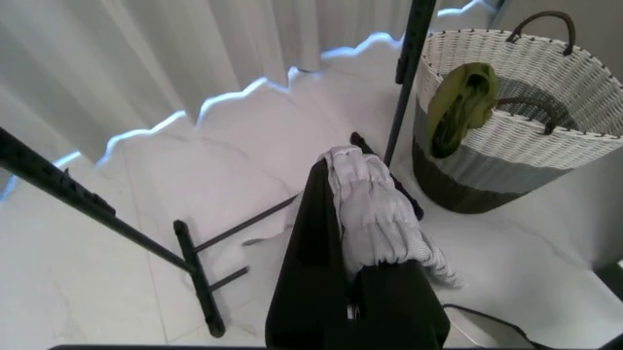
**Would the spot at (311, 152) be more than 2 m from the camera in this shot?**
no

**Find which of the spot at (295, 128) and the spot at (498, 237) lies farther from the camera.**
the spot at (295, 128)

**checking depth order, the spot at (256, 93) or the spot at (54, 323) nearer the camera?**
the spot at (54, 323)

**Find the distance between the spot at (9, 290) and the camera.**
0.998 m

